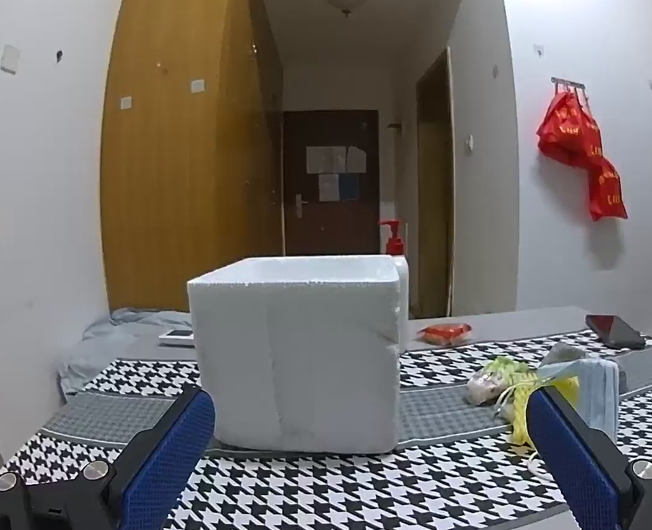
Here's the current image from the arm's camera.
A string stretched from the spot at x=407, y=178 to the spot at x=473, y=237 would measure 158cm.
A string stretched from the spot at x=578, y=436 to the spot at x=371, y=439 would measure 26cm.
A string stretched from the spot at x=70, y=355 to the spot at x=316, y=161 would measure 329cm.
